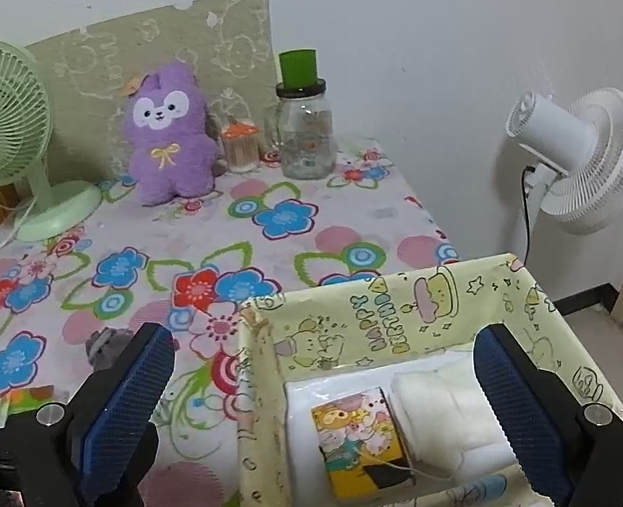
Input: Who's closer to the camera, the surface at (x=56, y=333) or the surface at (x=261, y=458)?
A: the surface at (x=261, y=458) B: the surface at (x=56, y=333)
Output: A
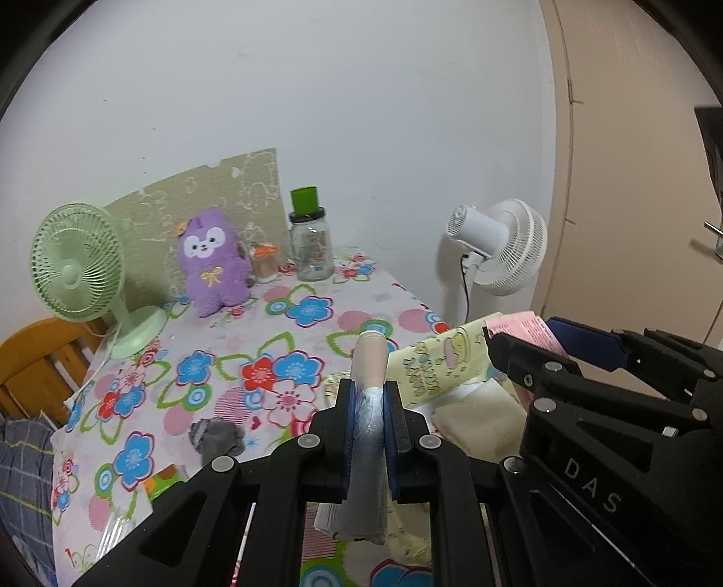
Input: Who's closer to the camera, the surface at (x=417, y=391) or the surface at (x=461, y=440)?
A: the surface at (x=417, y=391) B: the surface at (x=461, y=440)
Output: B
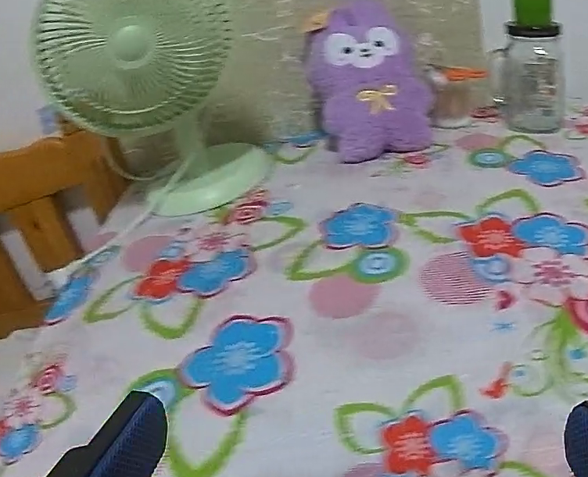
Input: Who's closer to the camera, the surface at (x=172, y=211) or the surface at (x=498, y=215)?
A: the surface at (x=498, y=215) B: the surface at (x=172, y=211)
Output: A
